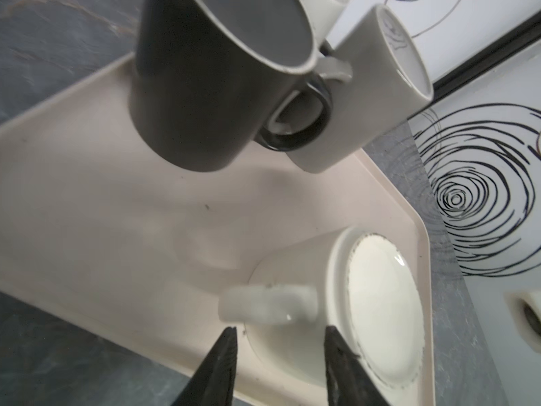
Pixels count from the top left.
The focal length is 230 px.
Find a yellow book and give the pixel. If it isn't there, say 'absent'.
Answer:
absent
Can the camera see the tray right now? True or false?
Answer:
True.
